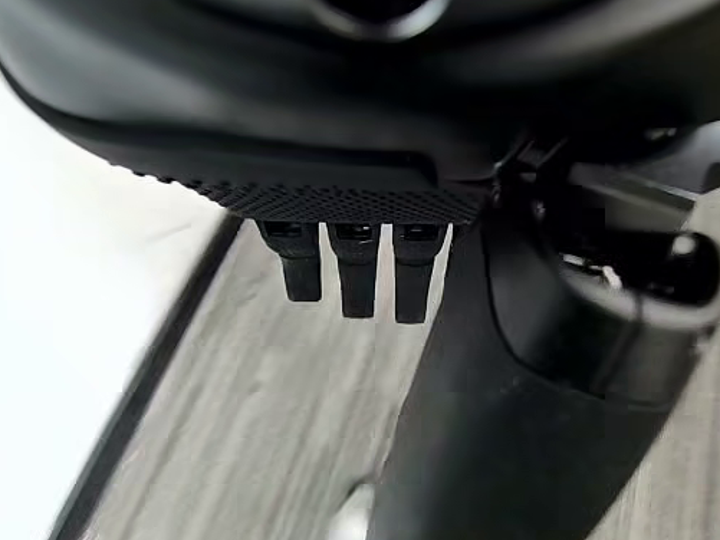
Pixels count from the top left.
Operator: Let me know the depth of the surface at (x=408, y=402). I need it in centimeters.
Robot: approximately 9.3 cm
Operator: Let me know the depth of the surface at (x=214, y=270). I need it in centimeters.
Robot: approximately 67.4 cm
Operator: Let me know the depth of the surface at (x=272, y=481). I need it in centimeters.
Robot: approximately 55.0 cm
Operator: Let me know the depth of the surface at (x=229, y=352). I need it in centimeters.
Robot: approximately 62.4 cm
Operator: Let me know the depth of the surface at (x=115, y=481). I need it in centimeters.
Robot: approximately 56.7 cm
